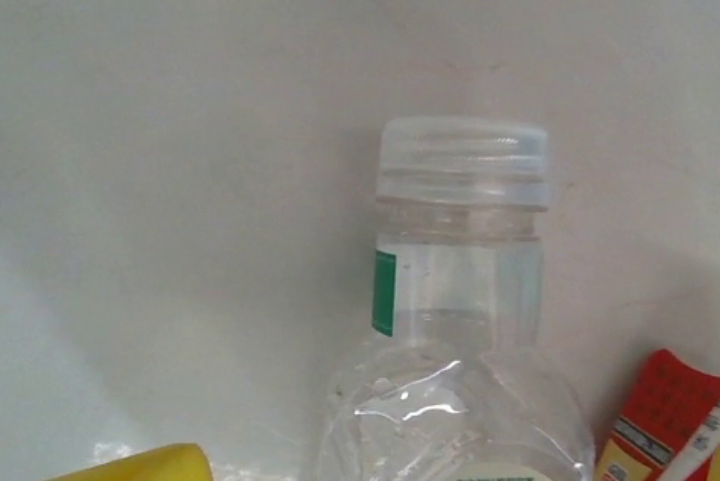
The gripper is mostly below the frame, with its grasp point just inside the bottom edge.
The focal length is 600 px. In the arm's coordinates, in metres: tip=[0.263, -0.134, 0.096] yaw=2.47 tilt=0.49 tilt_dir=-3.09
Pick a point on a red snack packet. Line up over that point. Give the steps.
Red snack packet: at (664, 458)
Spot straight below the gripper: (398, 399)
Error right in the image ≈ 0.074 m
Error up in the image ≈ -0.031 m
Image right, in the arm's axes = (cos(yaw), sin(yaw)) = (cos(2.47), sin(2.47)) = (-0.783, 0.622)
Image up, in the arm's axes = (-sin(yaw), cos(yaw)) = (-0.622, -0.783)
Move = error right × image right + error up × image up = 0.074 × (-0.783, 0.622) + (-0.031) × (-0.622, -0.783) = (-0.039, 0.070) m
Goal = tip + move = (0.263, -0.134) + (-0.039, 0.070) = (0.224, -0.064) m
Distance to move = √((-0.039)² + 0.070²) = 0.080 m
Already lined up (within 0.02 m)? 0.080 ≥ 0.02, so no
